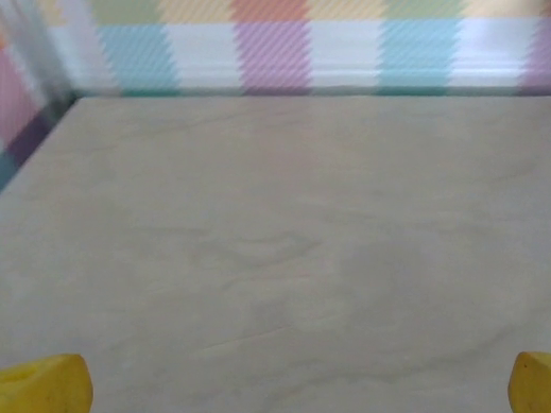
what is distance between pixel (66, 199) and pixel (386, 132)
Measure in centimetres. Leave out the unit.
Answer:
34
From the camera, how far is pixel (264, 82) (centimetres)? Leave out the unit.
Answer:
55
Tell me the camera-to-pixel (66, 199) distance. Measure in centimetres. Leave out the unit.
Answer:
42
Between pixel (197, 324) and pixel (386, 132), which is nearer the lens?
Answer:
pixel (197, 324)
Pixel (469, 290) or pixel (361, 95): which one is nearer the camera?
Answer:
pixel (469, 290)
